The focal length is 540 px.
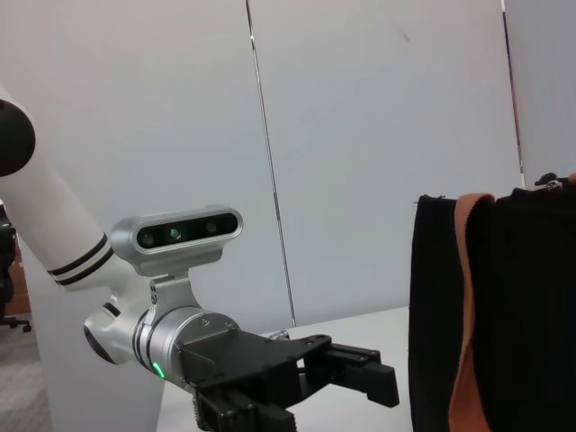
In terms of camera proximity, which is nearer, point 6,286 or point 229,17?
point 229,17

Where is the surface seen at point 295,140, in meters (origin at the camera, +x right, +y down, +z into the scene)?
(0.003, -0.119, 0.842)

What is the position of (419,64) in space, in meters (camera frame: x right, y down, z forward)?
(0.195, -0.237, 0.850)

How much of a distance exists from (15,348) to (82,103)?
8.556ft

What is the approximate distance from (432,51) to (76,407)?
76.8cm

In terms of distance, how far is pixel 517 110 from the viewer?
0.858 m

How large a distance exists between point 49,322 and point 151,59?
417 mm

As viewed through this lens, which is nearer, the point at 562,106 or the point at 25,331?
the point at 562,106

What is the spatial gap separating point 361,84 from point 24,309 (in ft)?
10.490

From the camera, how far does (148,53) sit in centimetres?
80.7

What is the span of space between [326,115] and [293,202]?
0.473 feet

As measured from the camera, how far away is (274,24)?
32.46 inches

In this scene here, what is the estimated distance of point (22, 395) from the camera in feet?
7.512

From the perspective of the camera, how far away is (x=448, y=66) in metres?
0.854

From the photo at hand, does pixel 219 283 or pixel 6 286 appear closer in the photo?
pixel 219 283

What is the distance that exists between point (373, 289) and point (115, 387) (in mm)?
425

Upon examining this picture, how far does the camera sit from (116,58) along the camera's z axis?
2.630ft

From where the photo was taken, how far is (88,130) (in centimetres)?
80.6

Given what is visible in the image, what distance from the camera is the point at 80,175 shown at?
2.664ft

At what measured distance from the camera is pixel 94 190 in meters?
0.816

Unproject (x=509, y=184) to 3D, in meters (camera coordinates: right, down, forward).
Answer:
(0.344, -0.053, 0.876)
